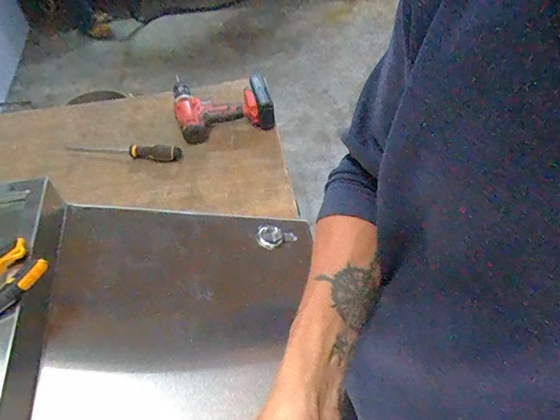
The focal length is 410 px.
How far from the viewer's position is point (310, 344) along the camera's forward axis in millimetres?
302

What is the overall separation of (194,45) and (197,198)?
2.00 metres

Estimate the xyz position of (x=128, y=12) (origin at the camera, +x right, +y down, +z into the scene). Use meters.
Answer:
(-0.818, -1.072, 2.196)

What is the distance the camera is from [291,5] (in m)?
2.62

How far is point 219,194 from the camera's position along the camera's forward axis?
0.78m

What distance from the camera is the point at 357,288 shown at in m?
0.34

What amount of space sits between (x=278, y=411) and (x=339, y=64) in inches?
89.77

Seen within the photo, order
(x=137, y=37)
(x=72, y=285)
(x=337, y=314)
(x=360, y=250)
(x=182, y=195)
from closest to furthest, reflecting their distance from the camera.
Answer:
(x=337, y=314), (x=360, y=250), (x=72, y=285), (x=182, y=195), (x=137, y=37)

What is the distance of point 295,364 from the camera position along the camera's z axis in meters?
0.29

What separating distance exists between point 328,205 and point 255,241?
194 millimetres

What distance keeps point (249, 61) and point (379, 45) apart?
0.76 m

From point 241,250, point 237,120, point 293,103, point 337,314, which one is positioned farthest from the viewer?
point 293,103

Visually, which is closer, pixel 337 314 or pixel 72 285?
pixel 337 314

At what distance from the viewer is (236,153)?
847mm

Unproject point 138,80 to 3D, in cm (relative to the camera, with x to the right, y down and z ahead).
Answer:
(-86.1, -79.3, 247.3)

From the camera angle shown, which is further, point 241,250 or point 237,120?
point 237,120

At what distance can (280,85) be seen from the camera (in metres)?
2.16

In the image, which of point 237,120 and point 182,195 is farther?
point 237,120

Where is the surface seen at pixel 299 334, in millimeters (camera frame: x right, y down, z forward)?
(15, 96, 311)

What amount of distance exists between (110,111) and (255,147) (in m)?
0.34

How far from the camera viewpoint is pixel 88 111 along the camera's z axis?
0.90m

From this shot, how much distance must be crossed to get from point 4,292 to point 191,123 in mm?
549

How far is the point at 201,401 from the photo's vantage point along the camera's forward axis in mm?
413
